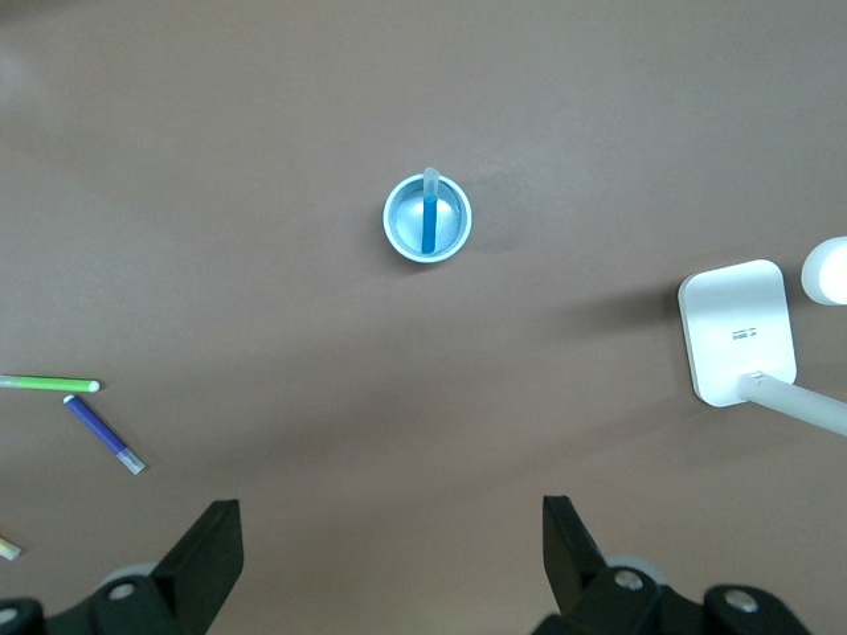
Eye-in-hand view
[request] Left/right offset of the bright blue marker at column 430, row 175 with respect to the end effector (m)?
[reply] 0.019 metres right
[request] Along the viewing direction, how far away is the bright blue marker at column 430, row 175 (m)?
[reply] 0.517 metres
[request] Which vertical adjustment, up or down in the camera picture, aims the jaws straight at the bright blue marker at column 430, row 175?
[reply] up
